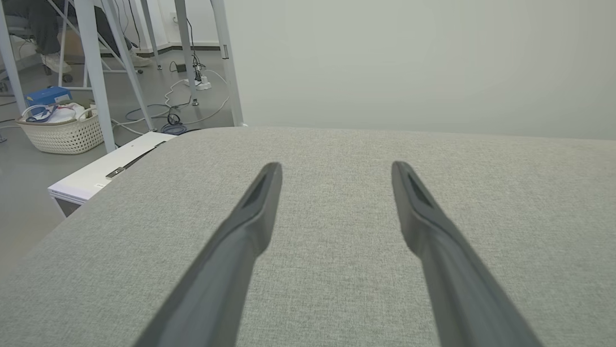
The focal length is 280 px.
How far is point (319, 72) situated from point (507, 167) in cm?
46.9

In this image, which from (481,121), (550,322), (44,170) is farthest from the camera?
(44,170)

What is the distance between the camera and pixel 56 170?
3.821 ft

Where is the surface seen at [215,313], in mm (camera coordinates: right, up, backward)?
(-20, -30, -62)

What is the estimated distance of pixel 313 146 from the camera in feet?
1.387

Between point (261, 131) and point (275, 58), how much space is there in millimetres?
271

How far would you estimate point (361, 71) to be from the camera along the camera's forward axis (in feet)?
2.122

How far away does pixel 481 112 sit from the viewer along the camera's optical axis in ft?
2.140

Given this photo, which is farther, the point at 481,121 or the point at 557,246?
the point at 481,121

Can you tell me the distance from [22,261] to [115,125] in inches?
55.10

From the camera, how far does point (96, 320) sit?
0.227 m

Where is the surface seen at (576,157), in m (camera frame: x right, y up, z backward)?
(0.395, 0.023, -0.368)

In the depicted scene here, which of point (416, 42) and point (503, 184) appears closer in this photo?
point (503, 184)

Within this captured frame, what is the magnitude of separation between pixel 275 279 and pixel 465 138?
371 millimetres

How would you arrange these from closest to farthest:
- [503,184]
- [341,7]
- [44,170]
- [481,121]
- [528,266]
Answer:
[528,266] < [503,184] < [341,7] < [481,121] < [44,170]

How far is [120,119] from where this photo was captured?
1.521 m

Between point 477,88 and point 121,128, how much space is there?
158.1cm

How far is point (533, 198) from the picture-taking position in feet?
0.966

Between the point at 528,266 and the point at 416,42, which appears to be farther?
the point at 416,42

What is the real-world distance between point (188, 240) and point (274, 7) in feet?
1.789

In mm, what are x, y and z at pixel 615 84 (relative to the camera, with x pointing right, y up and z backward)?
(717, 205, -554)

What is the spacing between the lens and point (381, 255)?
0.252 meters

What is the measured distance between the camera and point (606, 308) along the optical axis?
196 mm
